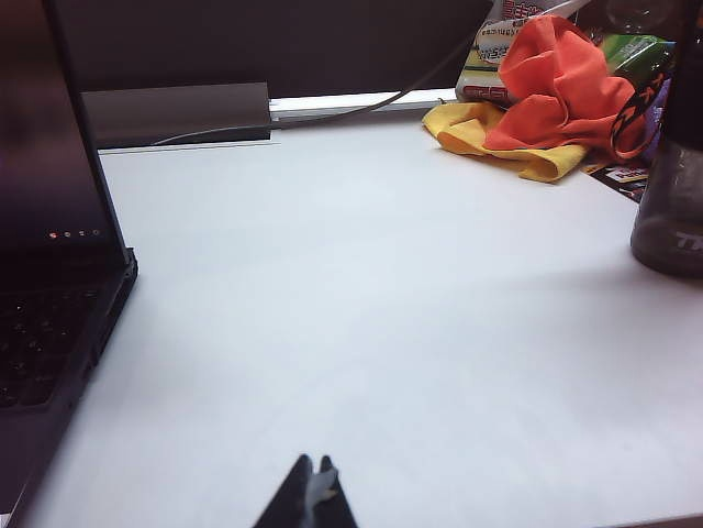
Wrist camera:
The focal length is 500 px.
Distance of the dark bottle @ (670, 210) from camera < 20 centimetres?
No

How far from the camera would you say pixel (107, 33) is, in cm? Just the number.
68.7

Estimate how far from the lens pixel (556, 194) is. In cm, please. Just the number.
51.2

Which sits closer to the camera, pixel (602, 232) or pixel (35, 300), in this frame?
pixel (35, 300)

